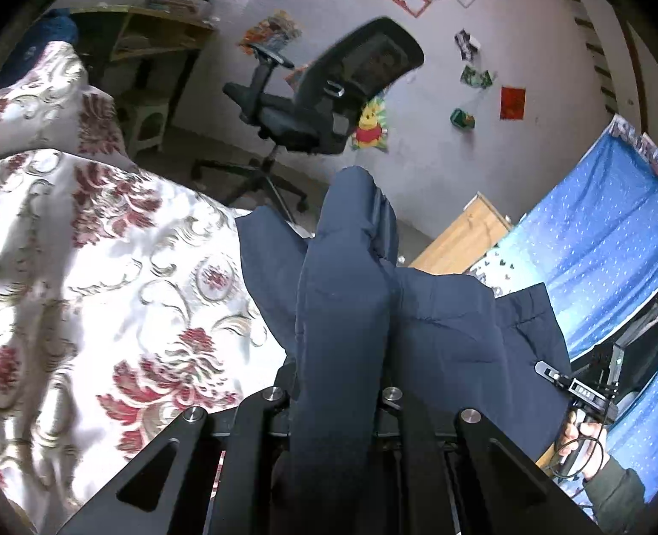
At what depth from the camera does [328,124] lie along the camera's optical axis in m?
0.826

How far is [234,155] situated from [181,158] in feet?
1.274

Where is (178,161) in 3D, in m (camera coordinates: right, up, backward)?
(-0.793, 0.566, -1.137)

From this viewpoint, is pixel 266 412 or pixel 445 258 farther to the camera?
pixel 445 258

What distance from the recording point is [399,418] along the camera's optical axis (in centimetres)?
7.0

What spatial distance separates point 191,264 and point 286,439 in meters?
0.296

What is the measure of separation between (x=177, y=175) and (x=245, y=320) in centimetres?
112.1

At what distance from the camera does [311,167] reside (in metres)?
1.835

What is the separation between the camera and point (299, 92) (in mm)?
688

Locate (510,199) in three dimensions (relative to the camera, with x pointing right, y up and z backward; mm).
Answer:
(2005, 765, -2304)

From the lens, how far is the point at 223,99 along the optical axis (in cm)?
132.0

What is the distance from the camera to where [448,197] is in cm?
221.9

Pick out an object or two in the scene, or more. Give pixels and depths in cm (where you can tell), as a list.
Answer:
- blue patterned curtain (592, 243)
- wooden desk (158, 35)
- large dark navy garment (414, 320)
- black office chair (320, 103): 75.2 cm

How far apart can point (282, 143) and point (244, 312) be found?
764 millimetres

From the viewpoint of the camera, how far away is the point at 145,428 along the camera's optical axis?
6.24 inches

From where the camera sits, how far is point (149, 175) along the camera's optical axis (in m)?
0.346

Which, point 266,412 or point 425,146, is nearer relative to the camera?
point 266,412

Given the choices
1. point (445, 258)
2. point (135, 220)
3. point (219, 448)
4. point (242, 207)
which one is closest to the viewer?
point (219, 448)
